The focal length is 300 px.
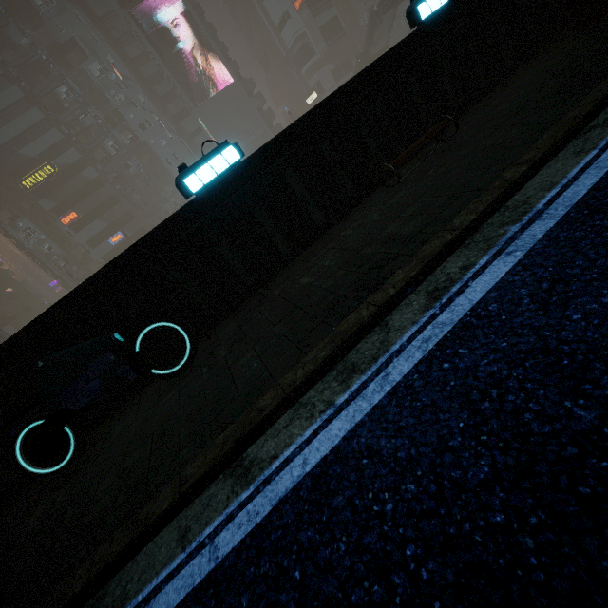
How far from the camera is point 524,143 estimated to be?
3959 mm

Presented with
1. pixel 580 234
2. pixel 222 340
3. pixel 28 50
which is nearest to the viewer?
pixel 580 234

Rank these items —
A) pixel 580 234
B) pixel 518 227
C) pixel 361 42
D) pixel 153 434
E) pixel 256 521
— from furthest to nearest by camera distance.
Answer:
pixel 361 42
pixel 153 434
pixel 518 227
pixel 580 234
pixel 256 521

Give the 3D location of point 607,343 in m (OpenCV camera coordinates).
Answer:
(1.59, 0.21, 1.59)

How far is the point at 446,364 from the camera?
6.82ft

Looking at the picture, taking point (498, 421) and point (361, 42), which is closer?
point (498, 421)

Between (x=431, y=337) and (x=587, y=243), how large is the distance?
4.09 feet

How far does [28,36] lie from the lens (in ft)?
133

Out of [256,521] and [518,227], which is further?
[518,227]

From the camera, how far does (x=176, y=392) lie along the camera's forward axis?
451cm

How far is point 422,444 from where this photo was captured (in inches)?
69.4

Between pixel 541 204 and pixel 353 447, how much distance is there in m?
2.74

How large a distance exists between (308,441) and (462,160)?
4.88 m

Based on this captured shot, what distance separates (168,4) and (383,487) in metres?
80.8

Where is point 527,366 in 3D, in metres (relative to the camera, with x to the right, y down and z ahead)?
(1.28, 0.36, 1.75)

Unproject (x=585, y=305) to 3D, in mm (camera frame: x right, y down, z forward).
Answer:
(1684, 9, 1817)

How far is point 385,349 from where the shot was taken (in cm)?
256

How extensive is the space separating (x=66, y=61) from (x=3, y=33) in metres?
6.83

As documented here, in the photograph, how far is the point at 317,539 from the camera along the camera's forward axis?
1.70 meters

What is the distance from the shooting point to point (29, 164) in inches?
1692

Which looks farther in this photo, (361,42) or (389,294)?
(361,42)

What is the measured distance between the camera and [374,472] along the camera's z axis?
5.91 ft

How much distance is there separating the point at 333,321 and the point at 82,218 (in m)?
56.5
